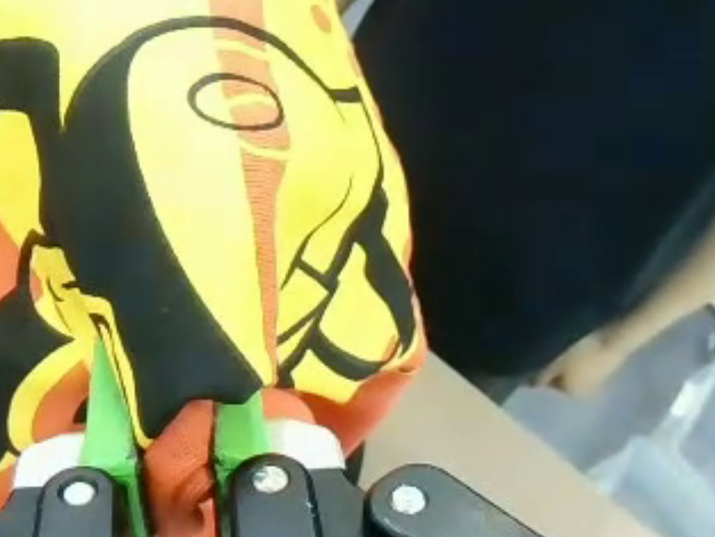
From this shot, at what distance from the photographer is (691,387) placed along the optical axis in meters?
1.815

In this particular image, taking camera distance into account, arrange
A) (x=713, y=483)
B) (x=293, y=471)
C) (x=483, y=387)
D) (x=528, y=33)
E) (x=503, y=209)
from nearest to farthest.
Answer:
1. (x=293, y=471)
2. (x=528, y=33)
3. (x=503, y=209)
4. (x=483, y=387)
5. (x=713, y=483)

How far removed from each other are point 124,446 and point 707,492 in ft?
6.079

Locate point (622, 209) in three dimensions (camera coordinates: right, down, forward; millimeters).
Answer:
(179, -37, 541)

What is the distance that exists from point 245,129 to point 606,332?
2.047 ft

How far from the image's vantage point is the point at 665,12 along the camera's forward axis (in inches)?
17.19

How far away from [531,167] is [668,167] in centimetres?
9.8

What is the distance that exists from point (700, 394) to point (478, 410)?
134.3 cm

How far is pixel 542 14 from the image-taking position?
490 millimetres

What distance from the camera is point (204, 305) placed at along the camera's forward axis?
110 millimetres

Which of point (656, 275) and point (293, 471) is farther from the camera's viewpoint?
point (656, 275)

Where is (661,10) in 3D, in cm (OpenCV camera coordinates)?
(17.7, -14.1, 43.8)

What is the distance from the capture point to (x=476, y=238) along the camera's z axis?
0.631m

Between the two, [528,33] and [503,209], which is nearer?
[528,33]

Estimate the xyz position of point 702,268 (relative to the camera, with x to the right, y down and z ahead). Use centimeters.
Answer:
(26.5, 0.4, 60.2)

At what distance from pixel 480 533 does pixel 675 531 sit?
173.1 centimetres

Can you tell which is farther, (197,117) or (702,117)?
(702,117)

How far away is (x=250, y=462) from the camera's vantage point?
108 millimetres

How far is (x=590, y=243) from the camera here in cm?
57.6

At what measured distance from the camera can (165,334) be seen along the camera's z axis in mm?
111

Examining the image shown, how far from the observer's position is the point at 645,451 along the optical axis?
164.2cm

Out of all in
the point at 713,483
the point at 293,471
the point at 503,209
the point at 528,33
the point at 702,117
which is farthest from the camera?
the point at 713,483
